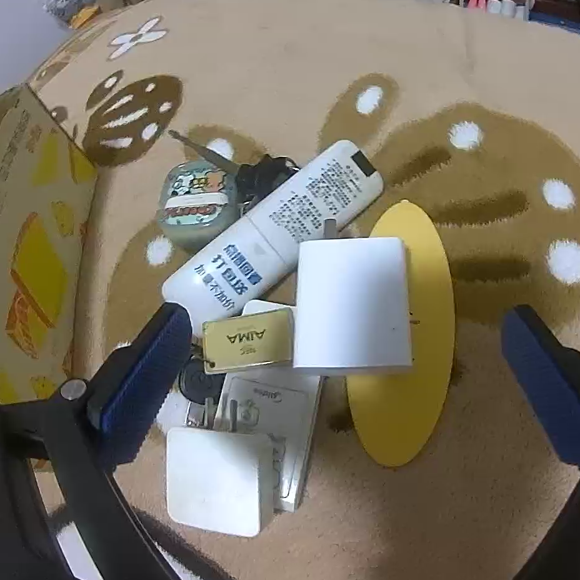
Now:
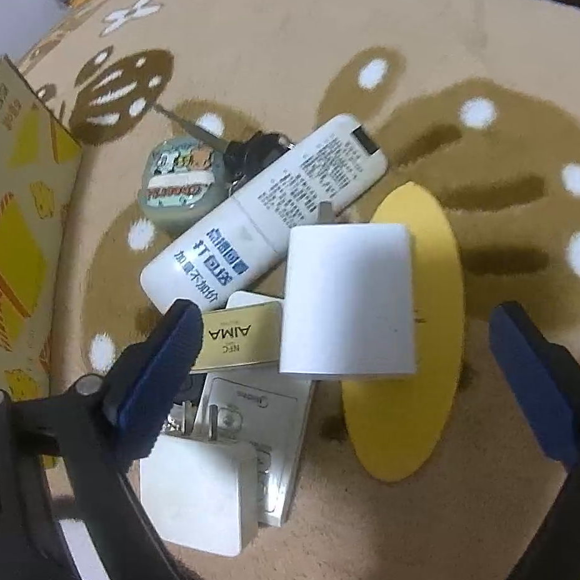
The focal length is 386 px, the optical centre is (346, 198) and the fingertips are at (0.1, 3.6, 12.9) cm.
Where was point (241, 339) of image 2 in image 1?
[257, 342]
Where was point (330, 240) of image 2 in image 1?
[336, 253]
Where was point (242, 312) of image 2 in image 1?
[257, 318]
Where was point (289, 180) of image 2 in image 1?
[296, 201]
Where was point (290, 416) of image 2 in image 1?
[301, 409]
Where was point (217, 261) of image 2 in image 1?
[234, 273]
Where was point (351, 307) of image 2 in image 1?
[354, 310]
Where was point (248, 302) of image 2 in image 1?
[262, 309]
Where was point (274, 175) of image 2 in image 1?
[283, 196]
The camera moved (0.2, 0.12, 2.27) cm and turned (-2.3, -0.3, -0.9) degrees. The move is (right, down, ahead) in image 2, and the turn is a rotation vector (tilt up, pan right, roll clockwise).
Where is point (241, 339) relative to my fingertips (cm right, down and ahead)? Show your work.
In image 1: (257, 342)
Lens distortion: large, but it mostly cancels out here
Corrected for the turn = (257, 342) rotated by (2.3, 0.3, 0.9) degrees = (258, 323)
Shift in x = 258 - 241 = 17 px
Pixels from centre = 258 - 346 = -88 px
Depth = (focal length · move right - pixels from centre · move ahead) / shift = (386 · 0.2 - (-88) · 2.27) / 17 = (77.2 - (-199.76)) / 17 = 276.96 / 17 = 16.3 cm
Right of the camera ≈ -4.8 cm
Down from the camera ≈ 6.4 cm
Offset = (right, down, depth) - fingertips = (-4.8, 6.4, 16.3) - (0.1, 3.6, 12.9) = (-4.9, 2.8, 3.4) cm
Is that point where the fingertips would close? no
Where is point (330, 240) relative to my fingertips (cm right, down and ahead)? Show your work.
In image 1: (336, 253)
Lens distortion: small
Corrected for the turn = (336, 253) rotated by (2.3, 0.3, 0.9) degrees = (337, 237)
Shift in x = 337 - 330 = 7 px, too small to triangulate
Estimated depth ≈ 15.1 cm
Right of the camera = (x - centre x) · depth / focal length = (330 - 346) · 15.1 / 386 = -0.6 cm
Down from the camera = (y - centre y) · depth / focal length = (240 - 198) · 15.1 / 386 = 1.6 cm
Offset = (right, down, depth) - fingertips = (-0.6, 1.6, 15.1) - (0.1, 3.6, 12.9) = (-0.7, -2.0, 2.2) cm
Is that point where the fingertips would close? no
